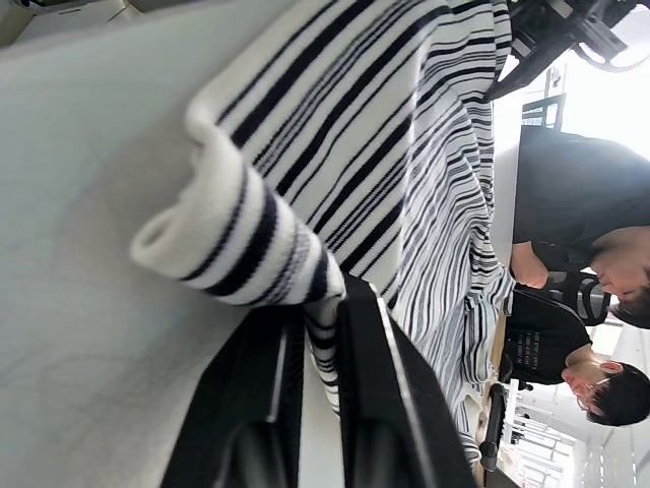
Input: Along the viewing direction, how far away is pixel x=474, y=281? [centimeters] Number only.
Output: 34.2
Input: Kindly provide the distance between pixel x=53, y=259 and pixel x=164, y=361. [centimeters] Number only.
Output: 3.1
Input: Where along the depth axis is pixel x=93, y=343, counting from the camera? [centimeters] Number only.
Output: 6.7
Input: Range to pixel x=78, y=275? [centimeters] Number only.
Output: 6.5
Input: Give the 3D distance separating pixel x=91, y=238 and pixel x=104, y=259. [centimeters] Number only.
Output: 0.5
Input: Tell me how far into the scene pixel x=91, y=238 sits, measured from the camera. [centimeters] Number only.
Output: 6.6
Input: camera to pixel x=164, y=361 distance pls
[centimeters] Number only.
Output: 7.3
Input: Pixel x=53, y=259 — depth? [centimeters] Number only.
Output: 6.2
